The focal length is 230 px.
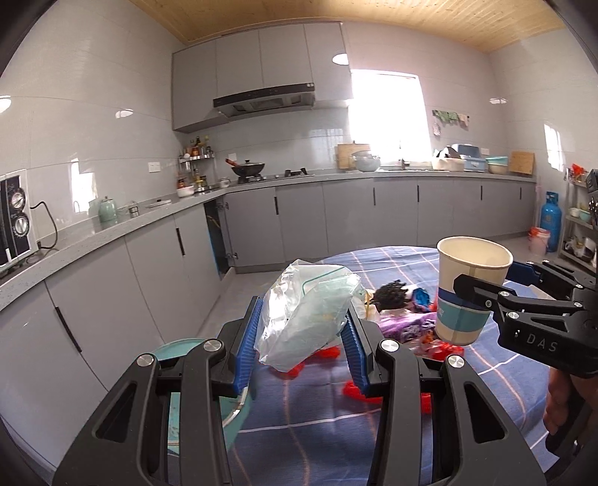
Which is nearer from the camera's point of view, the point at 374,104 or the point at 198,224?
the point at 198,224

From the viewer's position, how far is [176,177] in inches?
76.75

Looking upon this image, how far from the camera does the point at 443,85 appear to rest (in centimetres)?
191.2

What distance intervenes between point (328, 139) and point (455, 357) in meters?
2.42

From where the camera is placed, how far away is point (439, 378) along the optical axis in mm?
60

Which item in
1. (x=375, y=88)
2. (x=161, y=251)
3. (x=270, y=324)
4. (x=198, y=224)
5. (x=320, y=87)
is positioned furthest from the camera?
(x=375, y=88)

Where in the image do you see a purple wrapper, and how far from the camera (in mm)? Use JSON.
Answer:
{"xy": [403, 325], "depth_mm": 221}

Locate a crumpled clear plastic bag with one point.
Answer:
(302,313)

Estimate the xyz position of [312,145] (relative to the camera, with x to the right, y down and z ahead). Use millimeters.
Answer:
(132, -1025, 2207)

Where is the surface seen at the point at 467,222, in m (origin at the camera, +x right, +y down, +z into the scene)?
(1.717, -0.240, 1.905)

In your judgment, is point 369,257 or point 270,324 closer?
point 270,324

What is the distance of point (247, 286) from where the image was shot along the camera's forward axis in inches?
70.26

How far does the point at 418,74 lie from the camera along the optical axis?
1.90 meters

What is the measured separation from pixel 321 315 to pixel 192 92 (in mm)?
2453

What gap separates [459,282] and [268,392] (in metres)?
0.23

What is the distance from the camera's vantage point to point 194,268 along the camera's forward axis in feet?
4.01

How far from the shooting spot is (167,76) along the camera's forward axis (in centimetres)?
154.9

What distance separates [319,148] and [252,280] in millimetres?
1451

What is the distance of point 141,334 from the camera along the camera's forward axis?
67.8cm
